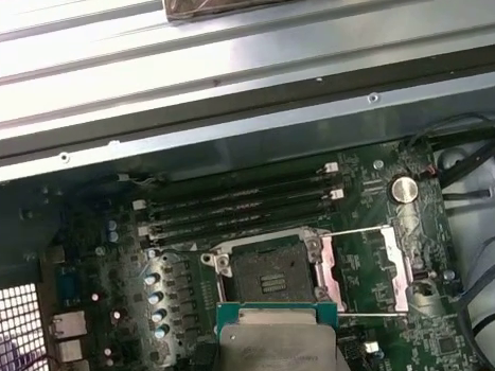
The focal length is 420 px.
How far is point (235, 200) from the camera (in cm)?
32.9
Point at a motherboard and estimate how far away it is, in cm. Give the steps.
Position in the image: (343, 227)
Opposite edges: (78, 313), (457, 269)
Size in pixels = sqrt((457 - 78)^2 + (313 - 269)^2) = 382 px
True size: about 28.4 cm
Distance from the camera = focal length * true size / size in pixels = 420 * 28.4 / 382 = 31.2 cm
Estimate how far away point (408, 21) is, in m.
0.36
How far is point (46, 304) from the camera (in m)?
0.30
